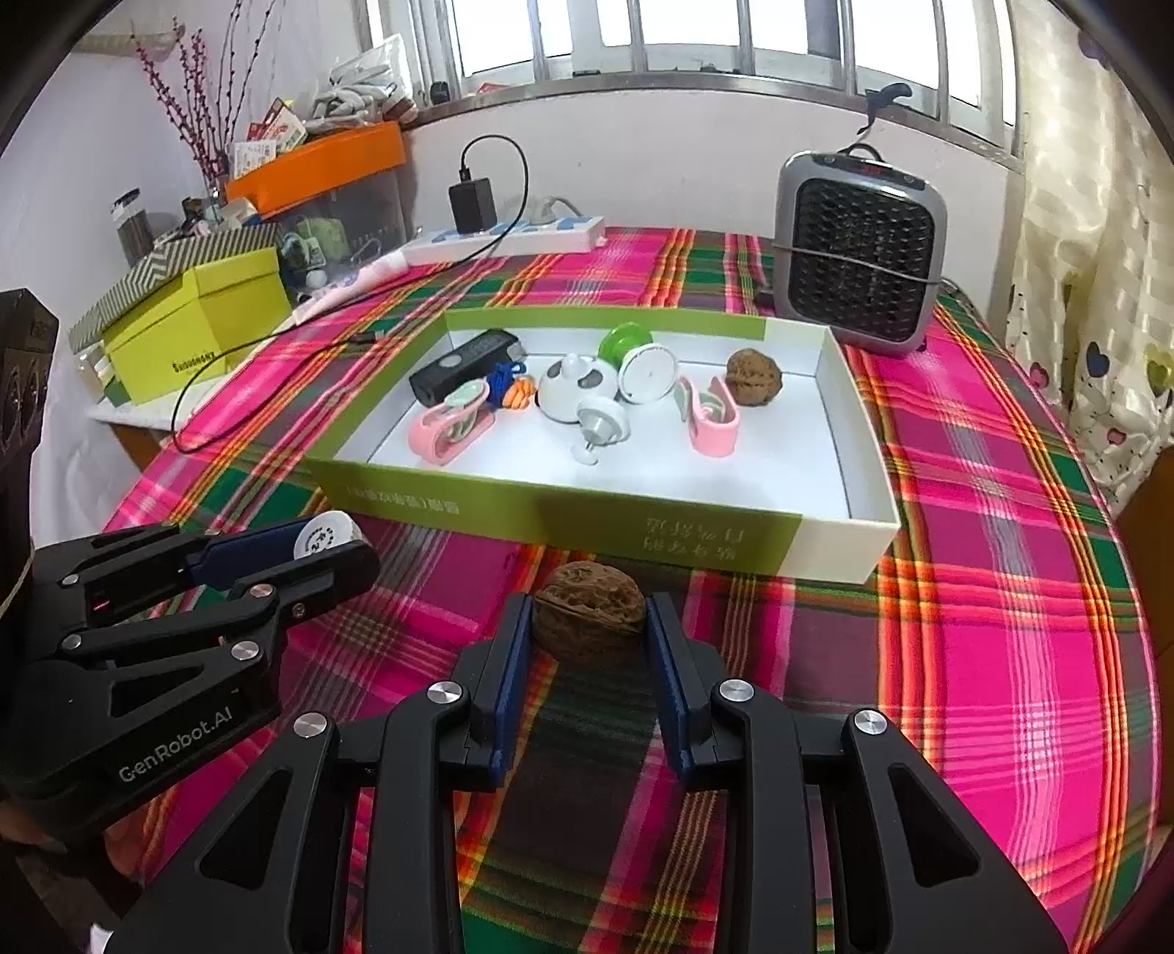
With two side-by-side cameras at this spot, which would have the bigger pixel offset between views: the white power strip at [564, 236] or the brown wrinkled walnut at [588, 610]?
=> the brown wrinkled walnut
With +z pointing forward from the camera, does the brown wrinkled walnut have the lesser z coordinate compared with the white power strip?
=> yes
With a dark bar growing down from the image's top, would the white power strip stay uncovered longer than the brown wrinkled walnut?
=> no
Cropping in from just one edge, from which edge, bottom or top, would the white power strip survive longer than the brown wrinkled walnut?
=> bottom
